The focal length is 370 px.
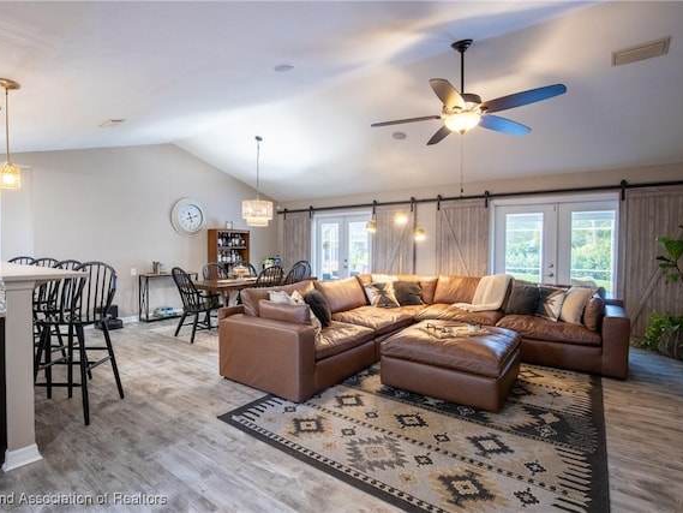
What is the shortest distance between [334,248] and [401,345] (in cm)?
491

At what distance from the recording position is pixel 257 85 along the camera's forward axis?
3683 mm

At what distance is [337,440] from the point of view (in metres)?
2.55

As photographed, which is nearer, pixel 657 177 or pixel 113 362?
pixel 113 362

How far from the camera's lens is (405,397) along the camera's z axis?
3.30m

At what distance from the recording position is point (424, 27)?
2823mm

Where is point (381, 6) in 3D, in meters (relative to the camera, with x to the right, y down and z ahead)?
(0.25, -1.61, 2.39)

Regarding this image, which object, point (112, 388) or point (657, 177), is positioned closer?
point (112, 388)

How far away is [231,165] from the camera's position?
731 cm

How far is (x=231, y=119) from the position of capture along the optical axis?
5.24 metres

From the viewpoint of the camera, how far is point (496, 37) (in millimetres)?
3195

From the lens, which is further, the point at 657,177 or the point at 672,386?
the point at 657,177

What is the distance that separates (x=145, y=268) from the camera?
6.44m

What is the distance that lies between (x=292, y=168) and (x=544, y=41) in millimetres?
4621

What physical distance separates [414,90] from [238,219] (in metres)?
4.98

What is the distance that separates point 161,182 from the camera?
663cm

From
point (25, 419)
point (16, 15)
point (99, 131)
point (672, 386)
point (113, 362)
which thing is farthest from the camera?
point (99, 131)

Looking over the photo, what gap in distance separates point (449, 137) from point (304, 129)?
212cm

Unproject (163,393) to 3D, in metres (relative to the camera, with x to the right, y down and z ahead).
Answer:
(-1.61, 1.24, 3.29)

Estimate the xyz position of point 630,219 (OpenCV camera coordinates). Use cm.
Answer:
(396, -51, 516)

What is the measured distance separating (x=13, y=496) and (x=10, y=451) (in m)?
0.36

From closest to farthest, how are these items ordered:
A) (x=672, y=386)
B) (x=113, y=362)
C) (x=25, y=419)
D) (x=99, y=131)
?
(x=25, y=419)
(x=113, y=362)
(x=672, y=386)
(x=99, y=131)

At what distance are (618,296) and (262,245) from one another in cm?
666
